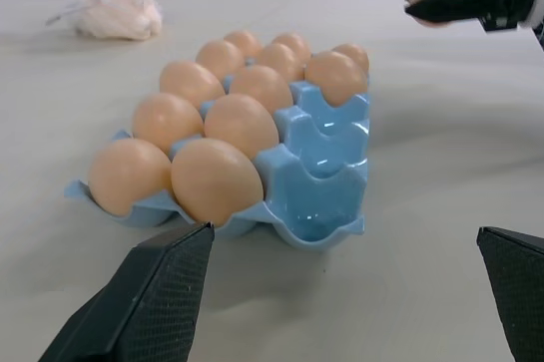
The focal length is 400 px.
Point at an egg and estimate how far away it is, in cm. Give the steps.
Pixel: (130, 171)
Edges: (91, 193), (164, 154)
Span in the image = √((164 − 91)² + (193 − 154)²) = 83 px
Real span ≈ 3.8 cm
Depth = focal length × real span / span in the image = 400 × 3.8 / 83 = 18.3 cm
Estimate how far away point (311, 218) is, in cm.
19.7
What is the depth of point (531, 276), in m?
0.078
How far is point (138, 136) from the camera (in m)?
0.213
